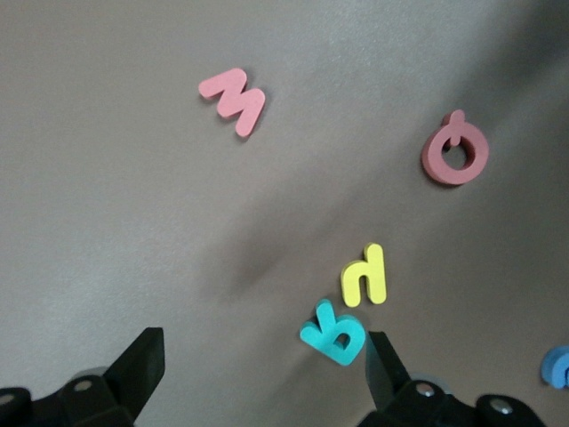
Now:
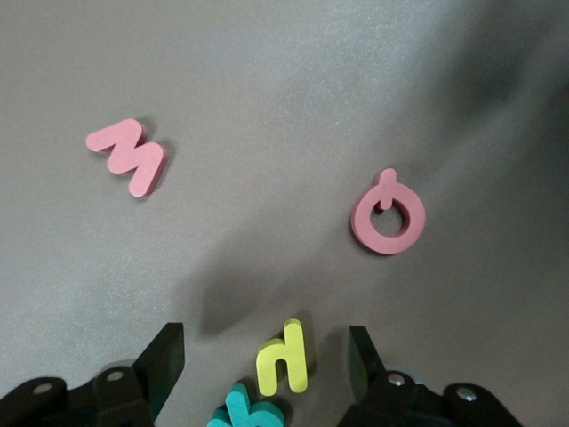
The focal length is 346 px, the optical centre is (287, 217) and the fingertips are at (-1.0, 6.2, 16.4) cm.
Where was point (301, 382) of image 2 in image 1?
[381, 294]
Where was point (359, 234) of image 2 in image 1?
[431, 168]
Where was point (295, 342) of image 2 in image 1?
[376, 261]
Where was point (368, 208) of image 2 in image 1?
[439, 145]
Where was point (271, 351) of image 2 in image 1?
[355, 269]
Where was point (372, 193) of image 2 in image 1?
[443, 132]
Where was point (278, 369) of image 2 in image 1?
[361, 284]
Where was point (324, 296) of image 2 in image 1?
[399, 223]
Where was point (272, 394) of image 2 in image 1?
[356, 305]
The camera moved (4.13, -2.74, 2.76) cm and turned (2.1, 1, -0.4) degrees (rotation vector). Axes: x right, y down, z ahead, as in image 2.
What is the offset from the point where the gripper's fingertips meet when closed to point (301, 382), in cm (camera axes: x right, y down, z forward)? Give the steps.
Match in image 1: (381, 294)
Lens distortion: small
With the camera's turn undone = (381, 294) rotated by (-2.1, -1, 0.4) degrees = (375, 308)
Disparity in x = 375 - 301 = 74 px
Pixels from centre = 375 - 287 = 88 px
Depth = (focal length * move right - pixels from centre * move ahead) / disparity = (346 * 4.13 - 88 * 2.76) / 74 = (1428.98 - 242.88) / 74 = 1186.1 / 74 = 16.0 cm
Right of the camera = (x - centre x) * depth / focal length = (301 - 287) * 16.0 / 346 = 0.6 cm
Down from the camera = (y - centre y) * depth / focal length = (382 - 217) * 16.0 / 346 = 7.6 cm
From the fingertips = (right, down, depth) - fingertips = (0.6, 7.6, 16.0) - (-1.0, 6.2, 16.4) = (1.6, 1.4, -0.4) cm
Is that point where the fingertips would close? maybe
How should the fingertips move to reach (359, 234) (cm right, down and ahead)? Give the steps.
Match in image 1: (431, 168)
Lens distortion: small
With the camera's turn undone = (431, 168) rotated by (-2.1, -1, 0.4) degrees = (424, 182)
Disparity in x = 424 - 359 = 65 px
Pixels from centre = 424 - 287 = 137 px
Depth = (focal length * move right - pixels from centre * move ahead) / disparity = (346 * 4.13 - 137 * 2.76) / 65 = (1428.98 - 378.12) / 65 = 1050.86 / 65 = 16.2 cm
Right of the camera = (x - centre x) * depth / focal length = (359 - 287) * 16.2 / 346 = 3.4 cm
Down from the camera = (y - centre y) * depth / focal length = (234 - 217) * 16.2 / 346 = 0.8 cm
From the fingertips = (right, down, depth) - fingertips = (3.4, 0.8, 16.2) - (-1.0, 6.2, 16.4) = (4.4, -5.4, -0.2) cm
Is that point where the fingertips would close? no
